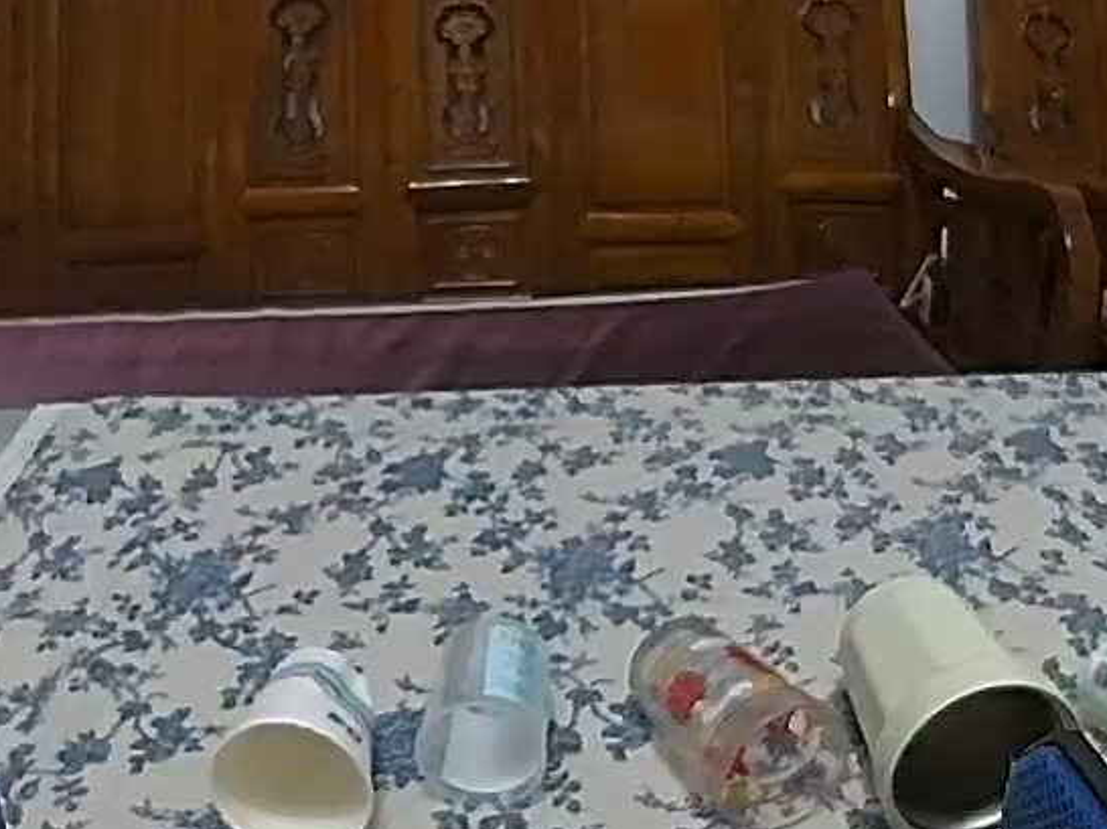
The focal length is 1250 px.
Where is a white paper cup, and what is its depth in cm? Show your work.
Pixel: (301, 759)
Edges: (215, 752), (370, 752)
Size in pixels = 370 - 215 = 155 px
Real size ≈ 6.7 cm
Depth = focal length * real size / size in pixels = 1250 * 6.7 / 155 = 54.0 cm
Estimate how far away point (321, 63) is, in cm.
160.9
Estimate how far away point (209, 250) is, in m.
1.637
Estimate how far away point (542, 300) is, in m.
1.596
